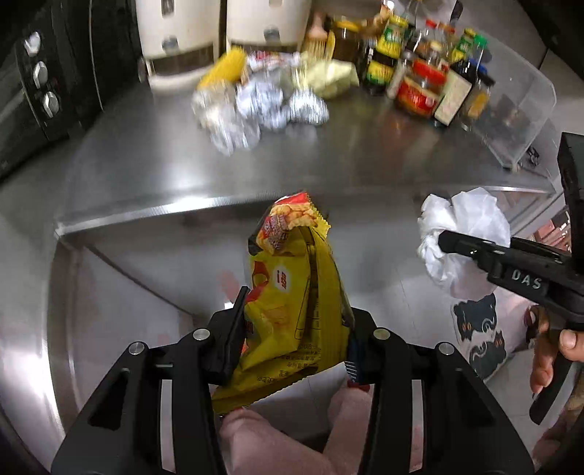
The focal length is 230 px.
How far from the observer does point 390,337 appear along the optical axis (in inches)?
2.79

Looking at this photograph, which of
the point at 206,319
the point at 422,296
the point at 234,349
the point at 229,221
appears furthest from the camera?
the point at 422,296

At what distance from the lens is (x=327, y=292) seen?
0.259 feet

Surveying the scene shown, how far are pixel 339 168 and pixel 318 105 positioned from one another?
97mm

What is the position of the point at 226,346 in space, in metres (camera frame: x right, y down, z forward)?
(-0.024, 0.040, 0.071)

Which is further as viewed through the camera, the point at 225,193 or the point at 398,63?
the point at 398,63

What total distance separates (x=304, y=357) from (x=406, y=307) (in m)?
1.149

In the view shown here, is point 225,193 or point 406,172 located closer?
point 225,193

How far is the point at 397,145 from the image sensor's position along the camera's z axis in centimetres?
28.8

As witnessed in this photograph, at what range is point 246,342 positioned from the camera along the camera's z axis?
85mm

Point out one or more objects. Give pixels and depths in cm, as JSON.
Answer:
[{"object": "yellow snack wrapper", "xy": [292, 292], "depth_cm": 8.2}, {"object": "yellow packet", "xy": [225, 69], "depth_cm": 25.6}]

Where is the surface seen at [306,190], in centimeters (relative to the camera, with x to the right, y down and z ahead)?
(1.4, -4.4, 21.8)

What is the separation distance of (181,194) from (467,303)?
153.6 centimetres

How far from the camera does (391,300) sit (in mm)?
1015

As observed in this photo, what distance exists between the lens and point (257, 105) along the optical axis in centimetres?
22.7

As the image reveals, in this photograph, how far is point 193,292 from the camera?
515 mm

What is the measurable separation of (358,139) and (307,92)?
9.4 cm

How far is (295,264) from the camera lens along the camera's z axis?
0.274 ft
